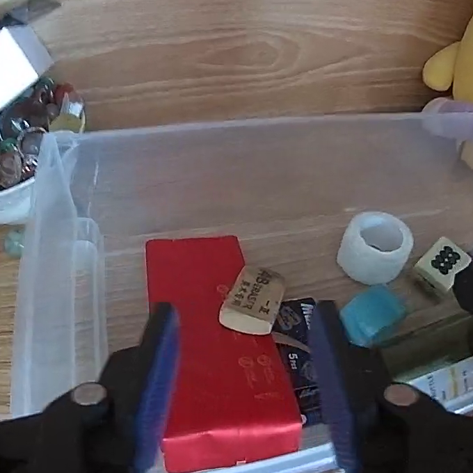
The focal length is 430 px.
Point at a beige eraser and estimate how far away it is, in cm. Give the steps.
Location: (252, 300)
Edges: (228, 292), (279, 310)
Apparent size = √((279 − 228)² + (310 − 292)²) = 54 px
Actual size ≈ 2.5 cm
Distance = focal length × actual size / apparent size = 430 × 2.5 / 54 = 19.9 cm
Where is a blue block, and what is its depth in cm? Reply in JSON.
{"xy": [375, 313], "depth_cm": 17.9}
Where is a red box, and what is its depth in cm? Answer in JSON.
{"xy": [218, 369], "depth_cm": 16.8}
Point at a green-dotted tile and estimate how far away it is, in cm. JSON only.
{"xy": [442, 260], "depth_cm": 22.8}
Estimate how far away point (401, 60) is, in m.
0.34
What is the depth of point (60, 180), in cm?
19.1
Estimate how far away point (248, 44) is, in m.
0.30
